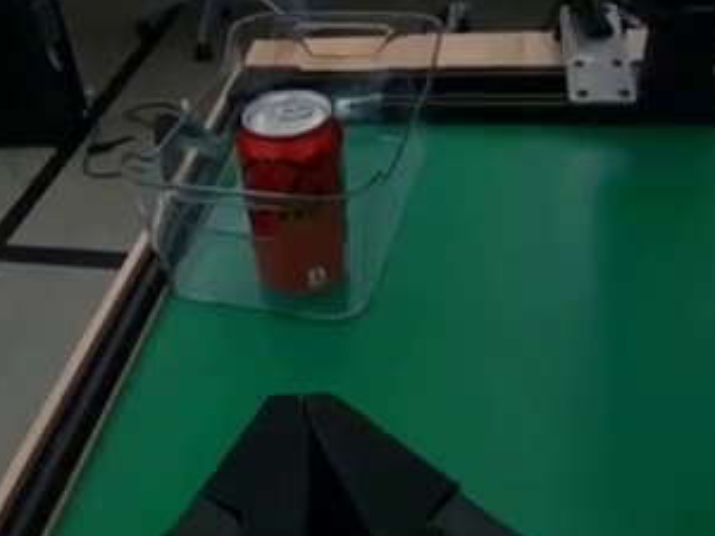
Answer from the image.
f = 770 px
the depth at the surface at 96,108? Roughly is fine. Say it as you would aloud.
Answer:
Two hundred sixty-four centimetres
the depth at the surface at 3,70? Roughly is fine. Say it as you would aloud.
Answer:
Two hundred thirty-one centimetres
the depth at the surface at 191,165? Roughly is fine. Say it as you would aloud.
Answer:
Sixty-four centimetres
